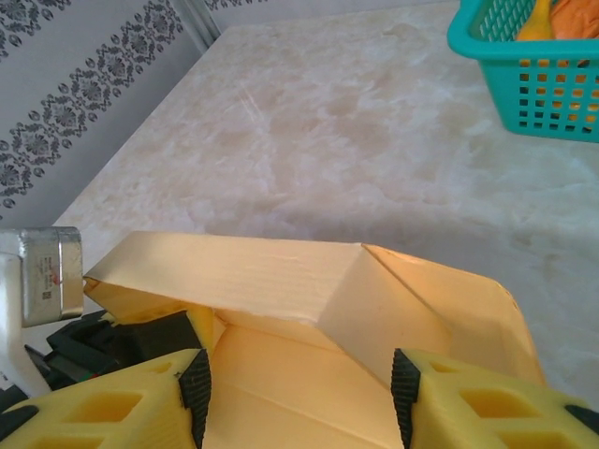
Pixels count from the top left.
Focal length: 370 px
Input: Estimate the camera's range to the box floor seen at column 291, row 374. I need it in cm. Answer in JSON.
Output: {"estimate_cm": 24.9}
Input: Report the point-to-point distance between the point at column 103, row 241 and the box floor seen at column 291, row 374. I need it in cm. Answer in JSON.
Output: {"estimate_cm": 32.6}
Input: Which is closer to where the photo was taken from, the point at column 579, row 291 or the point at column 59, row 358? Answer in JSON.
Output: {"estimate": "point at column 59, row 358"}
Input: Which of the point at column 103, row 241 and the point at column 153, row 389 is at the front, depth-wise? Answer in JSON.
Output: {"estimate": "point at column 153, row 389"}
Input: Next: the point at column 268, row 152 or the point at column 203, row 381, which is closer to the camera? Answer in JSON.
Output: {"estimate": "point at column 203, row 381"}
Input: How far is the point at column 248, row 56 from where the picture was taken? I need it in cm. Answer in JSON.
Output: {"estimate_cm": 58.8}
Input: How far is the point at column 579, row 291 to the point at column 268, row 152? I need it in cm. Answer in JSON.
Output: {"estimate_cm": 32.1}
